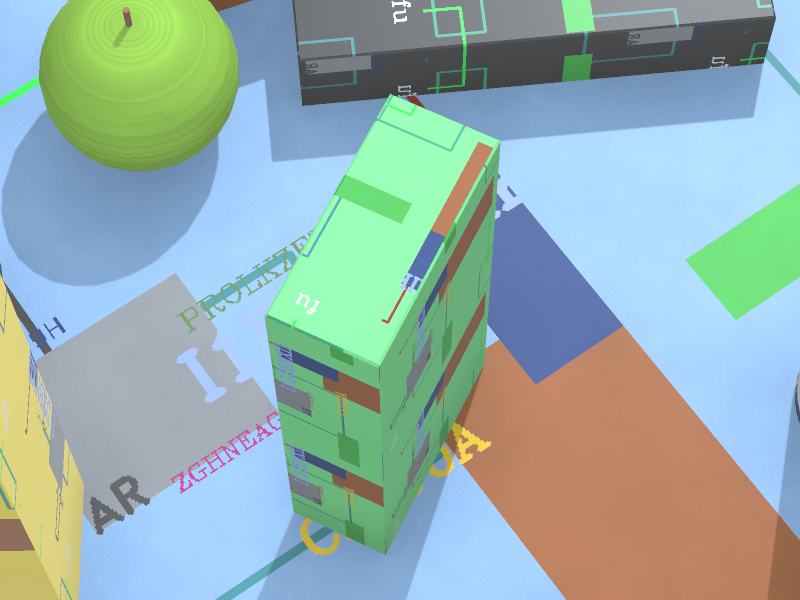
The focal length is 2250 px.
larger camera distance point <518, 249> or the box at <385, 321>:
Point <518, 249>.
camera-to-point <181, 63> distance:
83.2 cm.
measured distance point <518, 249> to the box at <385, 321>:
21.5 cm.
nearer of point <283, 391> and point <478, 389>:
Point <283, 391>.
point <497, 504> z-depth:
82.8 cm.
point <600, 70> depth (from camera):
89.6 cm.
